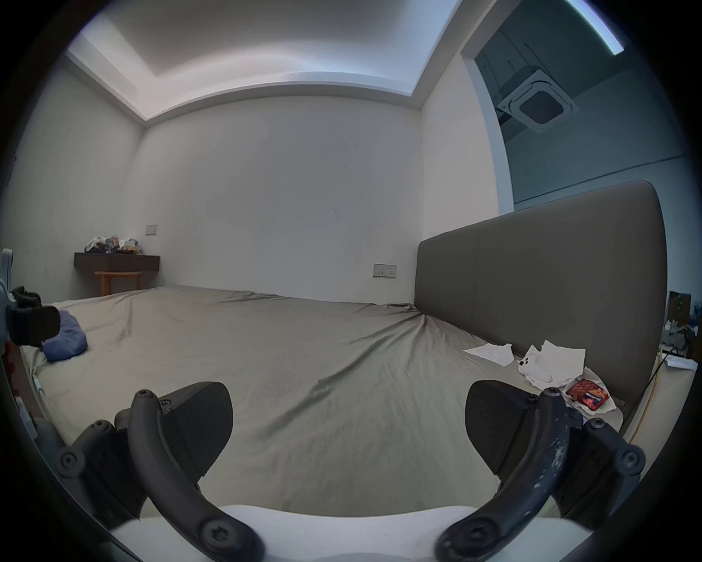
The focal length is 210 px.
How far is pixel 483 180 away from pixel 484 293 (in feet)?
1.854

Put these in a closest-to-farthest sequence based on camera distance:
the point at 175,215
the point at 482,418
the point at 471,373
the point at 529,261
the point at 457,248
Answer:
the point at 482,418 < the point at 471,373 < the point at 529,261 < the point at 457,248 < the point at 175,215

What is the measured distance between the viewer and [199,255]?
55.37 inches

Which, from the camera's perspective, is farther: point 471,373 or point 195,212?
point 195,212

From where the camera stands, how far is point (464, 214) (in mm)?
993

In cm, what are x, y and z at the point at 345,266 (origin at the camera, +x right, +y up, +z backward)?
(-4.0, 10.9, -152.1)

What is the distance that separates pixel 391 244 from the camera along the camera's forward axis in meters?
1.543

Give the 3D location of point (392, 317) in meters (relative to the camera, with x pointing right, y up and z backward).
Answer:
(0.218, -0.192, -1.073)

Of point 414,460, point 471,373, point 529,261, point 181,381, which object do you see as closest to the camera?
point 414,460

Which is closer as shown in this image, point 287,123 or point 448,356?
point 448,356

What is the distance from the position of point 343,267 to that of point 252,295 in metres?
0.683

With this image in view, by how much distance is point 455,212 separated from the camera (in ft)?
3.564

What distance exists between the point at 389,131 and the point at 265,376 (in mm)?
1952

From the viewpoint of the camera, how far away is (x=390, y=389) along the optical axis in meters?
0.388

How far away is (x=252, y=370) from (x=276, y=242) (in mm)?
1221

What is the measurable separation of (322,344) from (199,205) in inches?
64.77

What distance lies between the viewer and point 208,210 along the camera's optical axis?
1.396 m

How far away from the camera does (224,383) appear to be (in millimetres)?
321

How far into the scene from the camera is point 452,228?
1120mm

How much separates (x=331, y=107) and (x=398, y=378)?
6.803 feet

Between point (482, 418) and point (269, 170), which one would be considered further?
point (269, 170)

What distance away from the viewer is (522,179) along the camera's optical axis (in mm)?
3720

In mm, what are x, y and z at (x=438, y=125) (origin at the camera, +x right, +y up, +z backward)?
(668, 1196, -1211)
